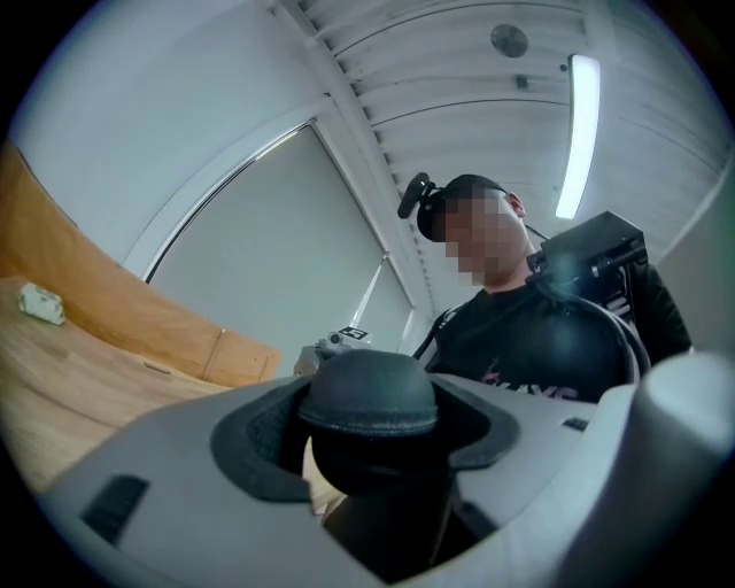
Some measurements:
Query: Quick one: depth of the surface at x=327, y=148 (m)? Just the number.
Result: 1.24
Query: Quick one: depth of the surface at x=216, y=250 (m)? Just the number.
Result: 0.74
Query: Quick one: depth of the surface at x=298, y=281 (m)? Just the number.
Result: 1.25
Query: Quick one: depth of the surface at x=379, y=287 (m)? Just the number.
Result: 2.34
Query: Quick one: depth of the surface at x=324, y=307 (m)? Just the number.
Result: 1.52
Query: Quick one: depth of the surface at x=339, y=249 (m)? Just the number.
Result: 1.60
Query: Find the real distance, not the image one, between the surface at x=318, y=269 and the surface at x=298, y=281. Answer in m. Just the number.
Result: 0.23
